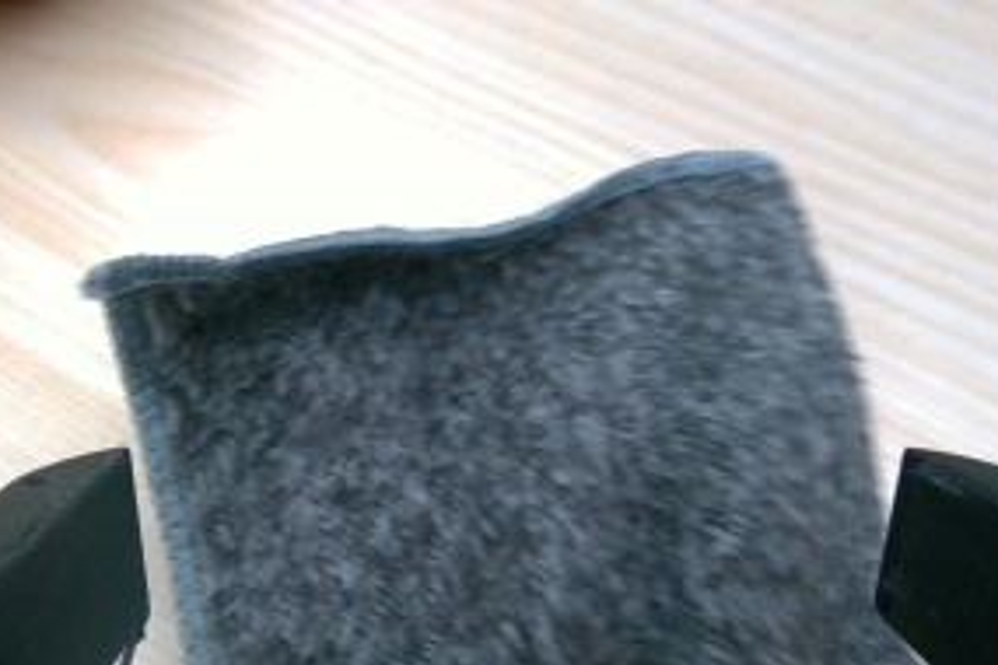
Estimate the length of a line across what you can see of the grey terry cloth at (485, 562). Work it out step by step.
Real span: about 12.1 cm
Opposite edges: (182, 619), (874, 491)
Span in pixels = sqrt((874 - 182)^2 + (619 - 491)^2) = 704 px
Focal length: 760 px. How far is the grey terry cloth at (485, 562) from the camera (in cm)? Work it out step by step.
Depth = focal length * real span / span in pixels = 760 * 12.1 / 704 = 13.1 cm
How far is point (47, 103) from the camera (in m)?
0.19
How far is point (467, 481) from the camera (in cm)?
13.0
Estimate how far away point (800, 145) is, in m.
0.20
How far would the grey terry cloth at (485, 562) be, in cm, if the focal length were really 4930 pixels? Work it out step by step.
Depth = focal length * real span / span in pixels = 4930 * 12.1 / 704 = 84.7 cm
